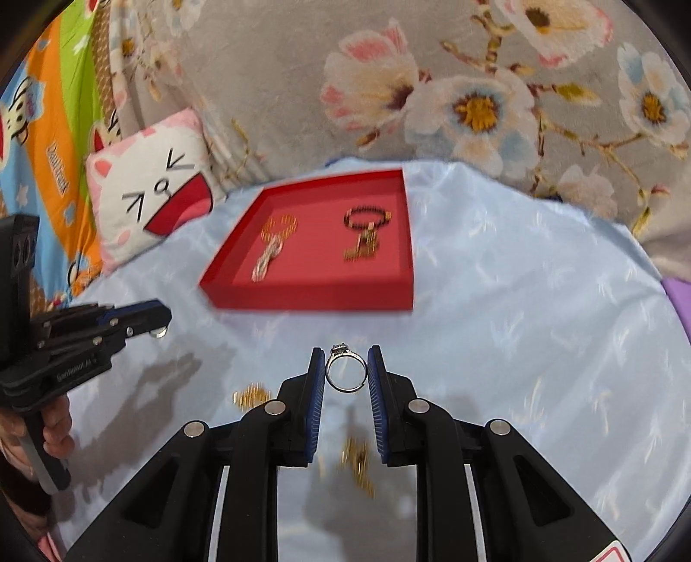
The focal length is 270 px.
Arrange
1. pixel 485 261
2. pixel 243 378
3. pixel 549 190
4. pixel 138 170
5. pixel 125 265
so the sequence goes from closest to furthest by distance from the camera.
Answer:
pixel 243 378 → pixel 485 261 → pixel 549 190 → pixel 138 170 → pixel 125 265

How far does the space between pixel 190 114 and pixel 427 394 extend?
0.807 metres

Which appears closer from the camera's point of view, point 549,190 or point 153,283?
point 549,190

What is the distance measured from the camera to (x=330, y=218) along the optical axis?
1.335ft

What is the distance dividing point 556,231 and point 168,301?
1.856 ft

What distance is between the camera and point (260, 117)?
1.457 feet

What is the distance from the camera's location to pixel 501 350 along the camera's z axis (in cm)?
21.5

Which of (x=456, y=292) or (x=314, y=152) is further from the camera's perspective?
(x=314, y=152)

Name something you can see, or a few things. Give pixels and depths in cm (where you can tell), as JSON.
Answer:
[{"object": "red tray", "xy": [311, 296], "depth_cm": 26.4}, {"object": "silver ring", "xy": [345, 373]}]

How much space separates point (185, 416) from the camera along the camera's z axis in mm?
203

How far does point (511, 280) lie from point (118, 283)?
690mm

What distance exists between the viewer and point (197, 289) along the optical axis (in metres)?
0.351

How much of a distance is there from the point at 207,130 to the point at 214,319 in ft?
1.832

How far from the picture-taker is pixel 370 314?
10.74 inches

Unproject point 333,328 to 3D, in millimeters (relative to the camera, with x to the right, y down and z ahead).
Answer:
(-14, 38, 268)

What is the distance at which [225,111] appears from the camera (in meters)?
0.451

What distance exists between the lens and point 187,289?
356 millimetres

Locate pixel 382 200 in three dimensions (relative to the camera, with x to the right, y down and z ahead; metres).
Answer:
(0.056, -0.145, 0.411)
